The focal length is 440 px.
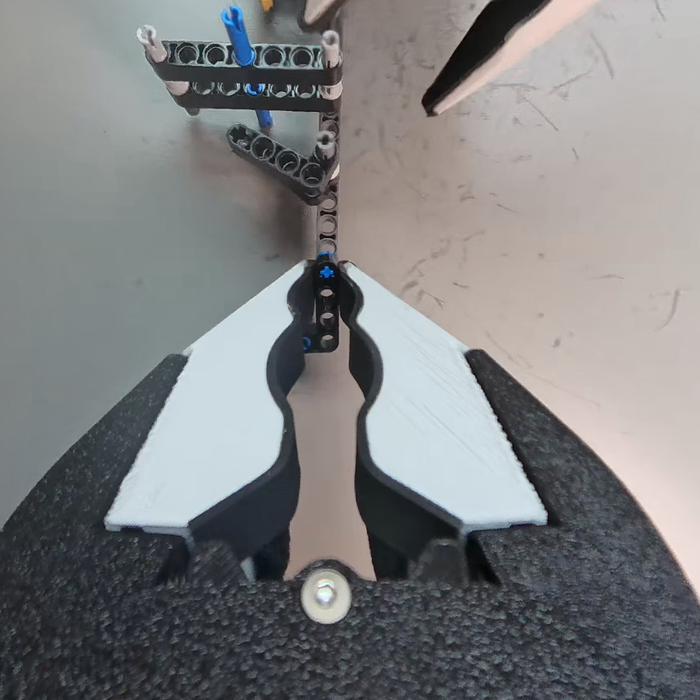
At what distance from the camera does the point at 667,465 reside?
0.649ft

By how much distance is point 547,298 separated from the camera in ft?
0.595

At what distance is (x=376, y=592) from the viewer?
0.181 feet

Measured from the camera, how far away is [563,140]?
0.175 m

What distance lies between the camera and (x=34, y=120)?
0.465 ft

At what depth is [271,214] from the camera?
0.159 metres

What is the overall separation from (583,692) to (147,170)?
17.1cm

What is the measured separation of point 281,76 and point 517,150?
0.335ft

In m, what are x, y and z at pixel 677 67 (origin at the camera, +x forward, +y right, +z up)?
(0.180, 0.136, 0.118)

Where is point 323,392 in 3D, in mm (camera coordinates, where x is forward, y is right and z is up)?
(170, -11, -15)

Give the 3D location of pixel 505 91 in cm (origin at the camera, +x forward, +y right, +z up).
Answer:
(16.9, 6.1, 10.3)

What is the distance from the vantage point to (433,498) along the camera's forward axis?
0.070 metres

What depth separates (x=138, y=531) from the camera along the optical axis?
64 mm

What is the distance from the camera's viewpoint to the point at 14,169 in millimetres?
142
